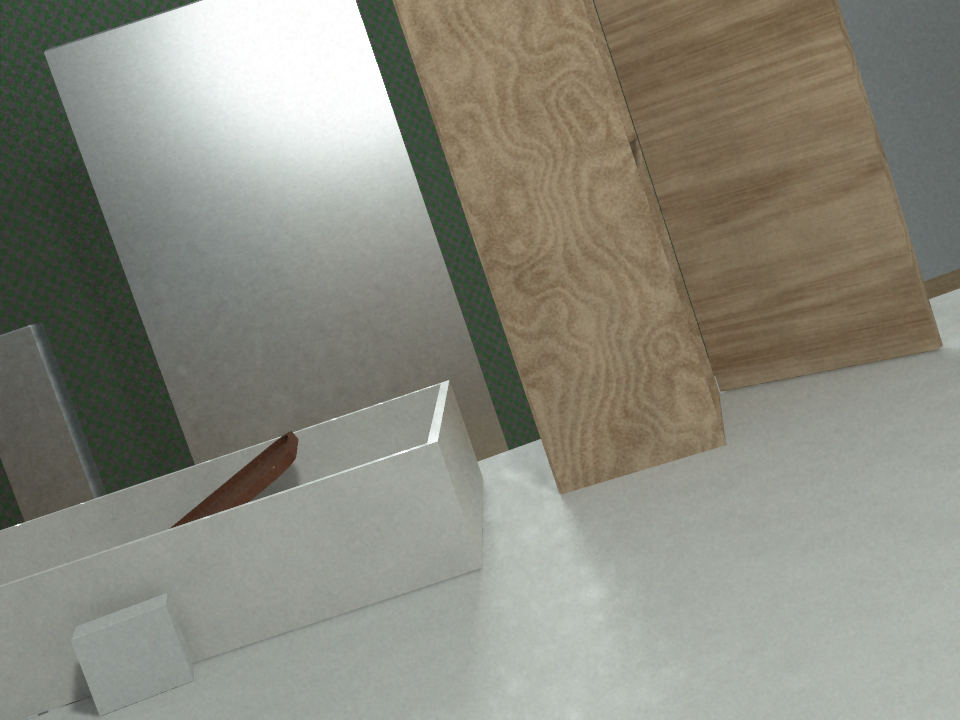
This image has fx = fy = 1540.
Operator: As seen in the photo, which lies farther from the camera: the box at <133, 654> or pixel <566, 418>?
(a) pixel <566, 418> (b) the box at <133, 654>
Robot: (a) pixel <566, 418>
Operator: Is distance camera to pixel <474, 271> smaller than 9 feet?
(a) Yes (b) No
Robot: (b) No
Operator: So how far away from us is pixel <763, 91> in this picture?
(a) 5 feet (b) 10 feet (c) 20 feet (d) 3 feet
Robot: (a) 5 feet
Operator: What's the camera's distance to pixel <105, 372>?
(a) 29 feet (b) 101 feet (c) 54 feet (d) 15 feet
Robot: (d) 15 feet
